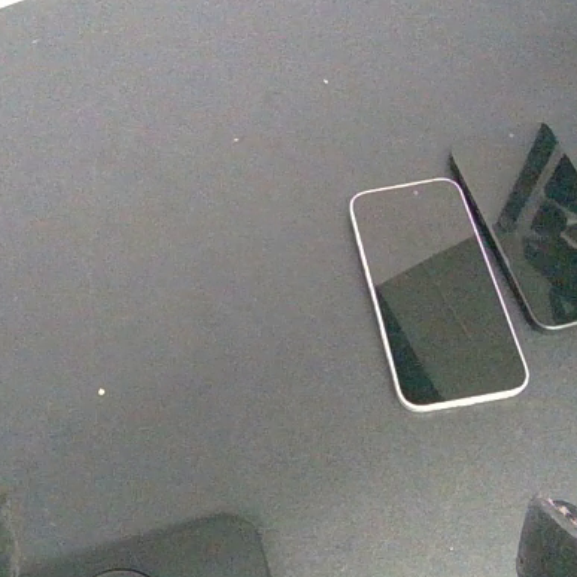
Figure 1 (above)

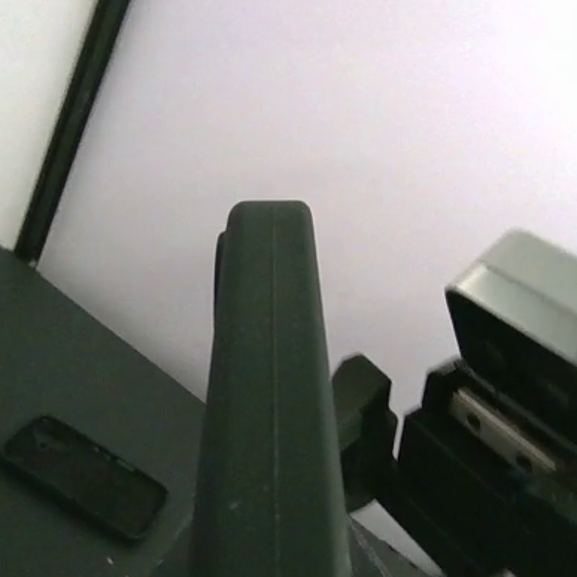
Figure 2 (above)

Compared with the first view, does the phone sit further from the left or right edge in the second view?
right
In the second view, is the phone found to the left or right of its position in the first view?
left
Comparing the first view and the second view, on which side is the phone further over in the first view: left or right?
right
